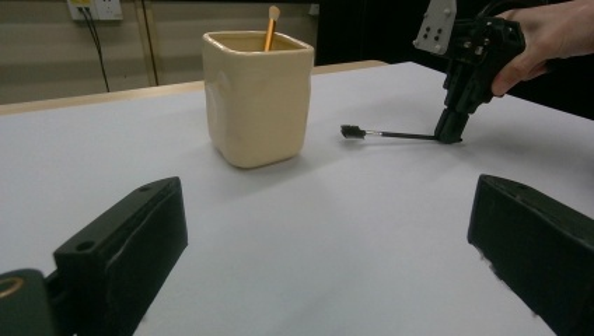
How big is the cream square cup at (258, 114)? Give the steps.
Actual span ≈ 13.4 cm
Edges: (258, 32), (258, 165)
Apparent span = 165 - 32 = 133 px
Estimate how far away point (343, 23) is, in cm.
142.6
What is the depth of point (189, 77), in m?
1.515
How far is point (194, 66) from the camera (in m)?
1.502
